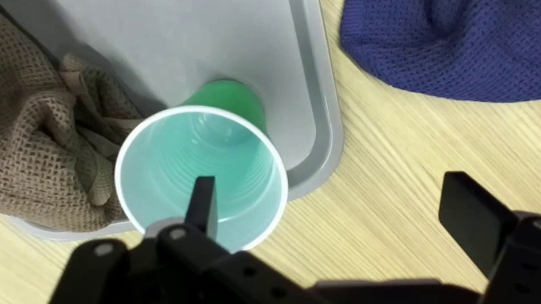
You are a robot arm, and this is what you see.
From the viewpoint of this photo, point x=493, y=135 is 33.5 centimetres away.
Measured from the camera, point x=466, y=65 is 26.6 centimetres away.
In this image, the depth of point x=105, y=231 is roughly 36.0 centimetres.
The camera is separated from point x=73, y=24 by 30.3 centimetres.
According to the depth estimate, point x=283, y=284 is 8.6 centimetres from the camera.
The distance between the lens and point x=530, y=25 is 26.5 centimetres.
